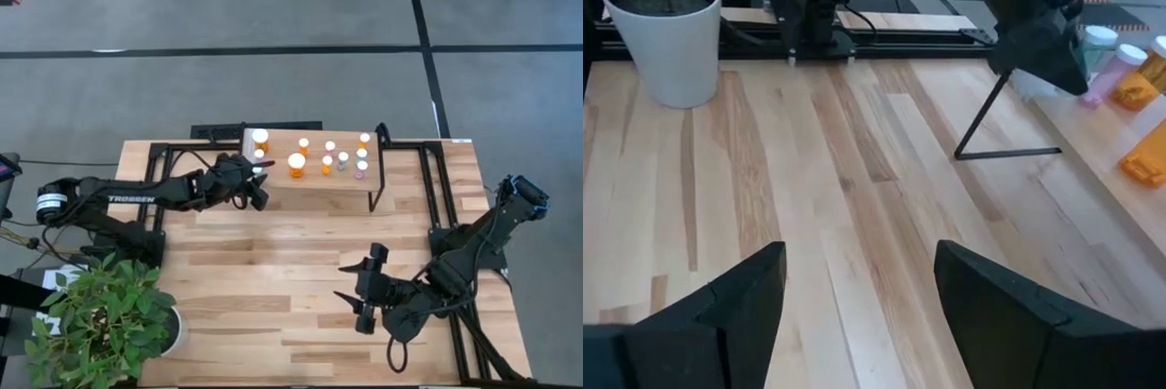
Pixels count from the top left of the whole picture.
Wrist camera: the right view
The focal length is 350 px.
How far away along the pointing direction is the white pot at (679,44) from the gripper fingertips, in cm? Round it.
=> Close to 35 centimeters.
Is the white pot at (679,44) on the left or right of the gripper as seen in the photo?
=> Left for the white pot at (679,44).
